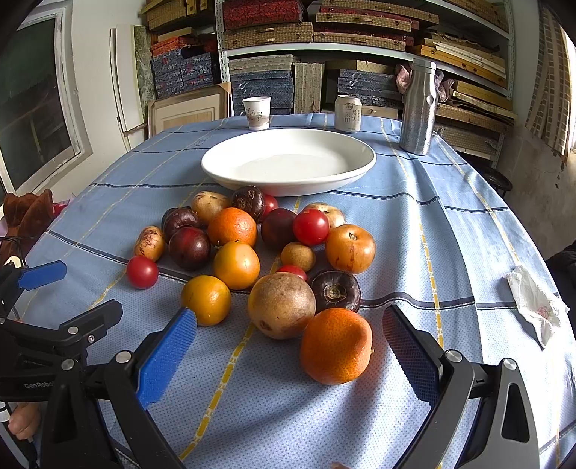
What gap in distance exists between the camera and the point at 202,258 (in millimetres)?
194

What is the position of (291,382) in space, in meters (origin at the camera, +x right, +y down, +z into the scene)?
(0.002, 0.092, 0.124)

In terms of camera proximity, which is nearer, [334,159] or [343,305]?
[343,305]

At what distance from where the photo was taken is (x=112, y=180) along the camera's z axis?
39.6 centimetres

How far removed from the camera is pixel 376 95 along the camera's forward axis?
111.3cm

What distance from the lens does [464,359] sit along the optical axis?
56 millimetres

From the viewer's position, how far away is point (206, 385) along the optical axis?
4.72 inches

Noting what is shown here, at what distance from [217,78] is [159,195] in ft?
4.45

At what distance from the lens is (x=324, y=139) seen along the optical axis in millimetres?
405

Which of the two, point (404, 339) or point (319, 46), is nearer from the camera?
point (404, 339)

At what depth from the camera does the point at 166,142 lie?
1.835 feet

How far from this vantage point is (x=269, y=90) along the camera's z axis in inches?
48.28

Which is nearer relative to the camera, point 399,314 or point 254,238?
point 399,314

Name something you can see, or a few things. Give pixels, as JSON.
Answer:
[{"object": "white plate", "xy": [359, 167]}]

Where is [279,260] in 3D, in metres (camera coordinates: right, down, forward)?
(-0.007, 0.023, 0.209)

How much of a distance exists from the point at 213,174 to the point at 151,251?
11.5 cm

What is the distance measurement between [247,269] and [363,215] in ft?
0.50

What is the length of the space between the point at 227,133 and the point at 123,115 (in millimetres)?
1233
